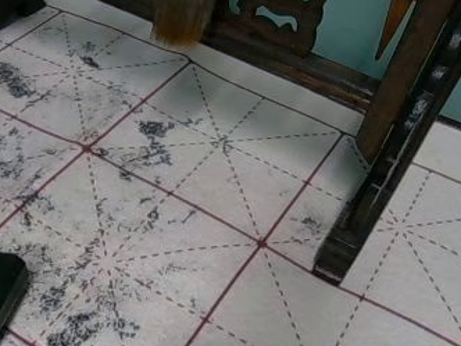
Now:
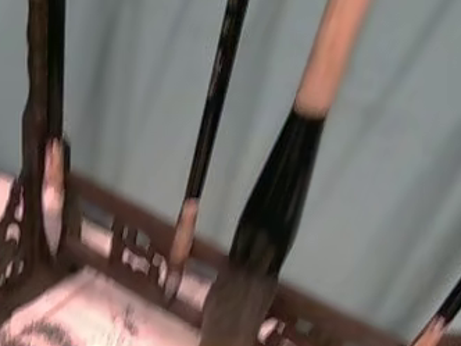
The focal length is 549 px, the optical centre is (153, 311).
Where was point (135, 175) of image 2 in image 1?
out of view
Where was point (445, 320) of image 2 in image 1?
out of view
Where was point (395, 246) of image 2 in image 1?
out of view
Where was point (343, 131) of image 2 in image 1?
out of view
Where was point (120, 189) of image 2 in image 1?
out of view
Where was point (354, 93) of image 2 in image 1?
out of view
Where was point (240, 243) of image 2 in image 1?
out of view
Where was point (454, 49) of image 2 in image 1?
out of view
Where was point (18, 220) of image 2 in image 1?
out of view
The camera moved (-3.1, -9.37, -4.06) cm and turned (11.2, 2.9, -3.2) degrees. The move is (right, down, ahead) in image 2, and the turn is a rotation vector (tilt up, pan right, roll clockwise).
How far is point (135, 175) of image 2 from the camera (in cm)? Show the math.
In image 1: out of view, so can't triangulate
Depth by eye ≈ 41.5 cm
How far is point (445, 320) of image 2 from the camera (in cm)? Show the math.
In image 1: out of view, so can't triangulate
Depth by eye ≈ 21.6 cm
